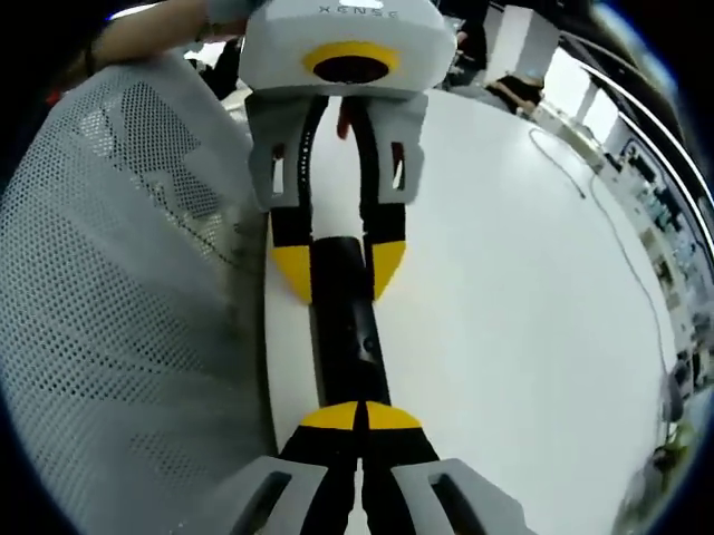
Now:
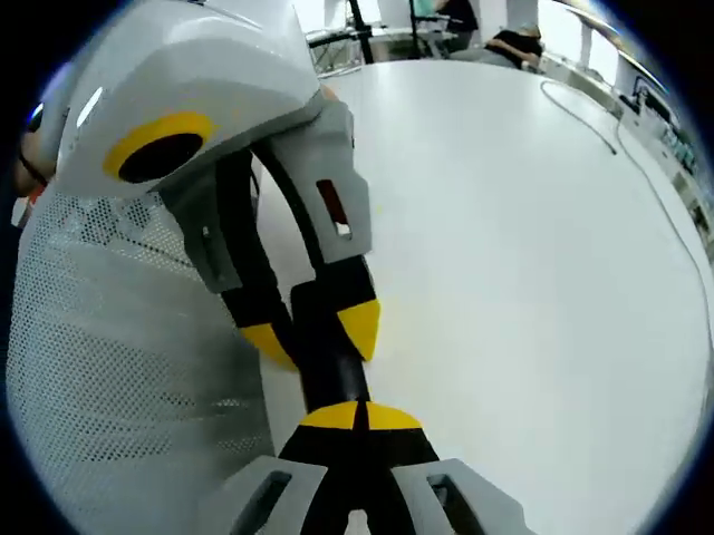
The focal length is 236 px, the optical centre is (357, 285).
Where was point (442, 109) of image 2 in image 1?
[442, 133]
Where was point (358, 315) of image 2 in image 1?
[387, 253]
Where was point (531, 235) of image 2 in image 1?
[504, 239]
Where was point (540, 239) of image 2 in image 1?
[510, 243]
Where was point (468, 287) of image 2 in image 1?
[455, 264]
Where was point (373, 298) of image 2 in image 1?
[402, 239]
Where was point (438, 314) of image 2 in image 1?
[432, 280]
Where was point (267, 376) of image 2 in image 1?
[270, 316]
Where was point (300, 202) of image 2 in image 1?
[375, 151]
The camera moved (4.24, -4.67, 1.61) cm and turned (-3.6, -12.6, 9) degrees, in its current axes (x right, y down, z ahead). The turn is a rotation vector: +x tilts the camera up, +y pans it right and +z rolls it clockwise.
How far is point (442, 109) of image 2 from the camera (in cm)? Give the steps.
In image 1: (442, 133)
Lens distortion: too large to triangulate
Depth by eye: about 25.3 cm
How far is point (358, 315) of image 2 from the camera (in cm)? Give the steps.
In image 1: (387, 253)
Lens distortion: small
Without the rotation = (387, 253) rotated by (3.6, 12.6, -9) degrees = (436, 227)
Disparity in y = 227 - 315 = -88 px
Pixels from centre = 227 - 285 = -58 px
Depth = (focal length * move down - pixels from centre * move ahead) / disparity = (236 * (-4.67) - (-58) * 1.61) / (-88) = (-1102.12 - (-93.38)) / (-88) = -1008.74 / (-88) = 11.5 cm
